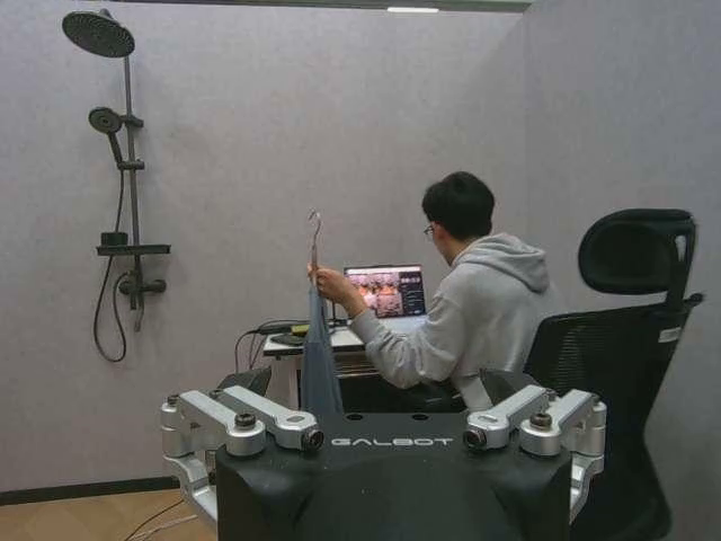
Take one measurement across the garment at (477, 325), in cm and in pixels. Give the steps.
Physical size ~ 47.4 cm
Opposite edges: (391, 381), (549, 280)
Size in pixels = sqrt((549 - 391)**2 + (381 - 280)**2) = 188 px
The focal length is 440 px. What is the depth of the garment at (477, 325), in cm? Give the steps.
Distance from the camera = focal length * physical size / size in pixels = 440 * 47.4 / 188 = 110.9 cm
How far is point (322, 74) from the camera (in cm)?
204.0
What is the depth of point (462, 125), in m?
2.126
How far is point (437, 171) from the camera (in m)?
2.106
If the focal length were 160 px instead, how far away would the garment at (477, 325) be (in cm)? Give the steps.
Distance from the camera = focal length * physical size / size in pixels = 160 * 47.4 / 188 = 40.3 cm
